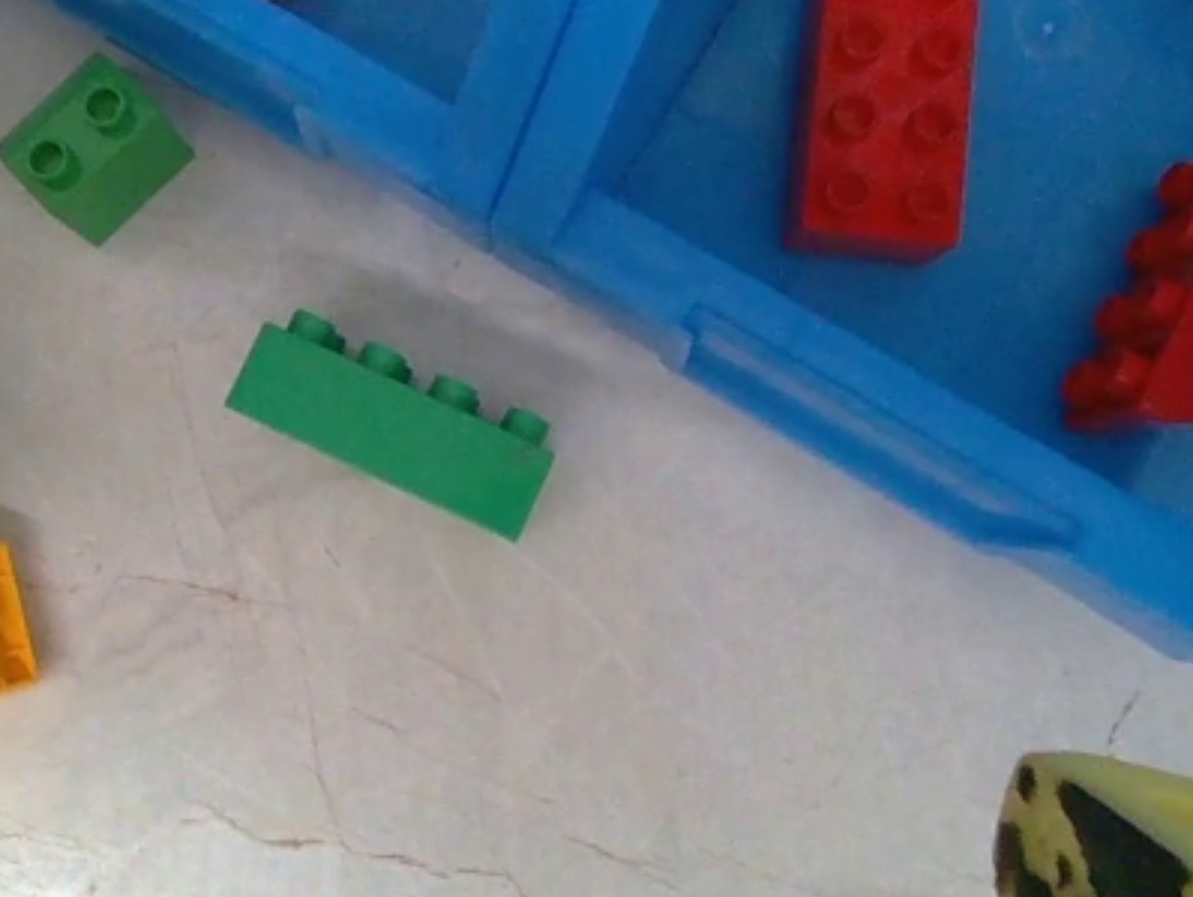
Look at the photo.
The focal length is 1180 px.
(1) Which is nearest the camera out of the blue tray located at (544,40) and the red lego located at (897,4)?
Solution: The blue tray.
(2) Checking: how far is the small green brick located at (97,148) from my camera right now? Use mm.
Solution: Approx. 246 mm.
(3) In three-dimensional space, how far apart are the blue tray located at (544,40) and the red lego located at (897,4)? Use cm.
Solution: Approx. 11.2 cm.
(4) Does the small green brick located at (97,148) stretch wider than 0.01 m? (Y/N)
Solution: Y.
